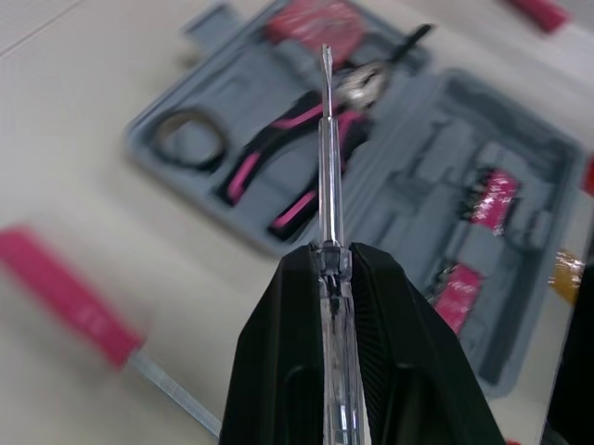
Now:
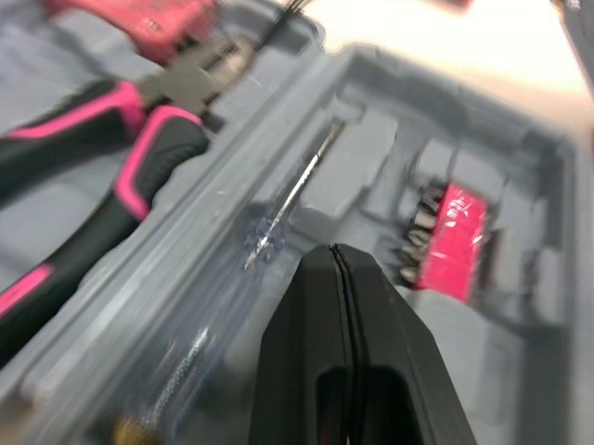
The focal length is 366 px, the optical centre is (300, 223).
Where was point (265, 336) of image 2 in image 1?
on the gripper
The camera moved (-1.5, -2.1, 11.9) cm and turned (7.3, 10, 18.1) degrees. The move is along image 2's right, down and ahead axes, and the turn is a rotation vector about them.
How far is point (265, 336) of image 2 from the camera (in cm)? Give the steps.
Same point in image 1: it moves with the camera, so can't triangulate
Estimated depth ≈ 7.1 cm
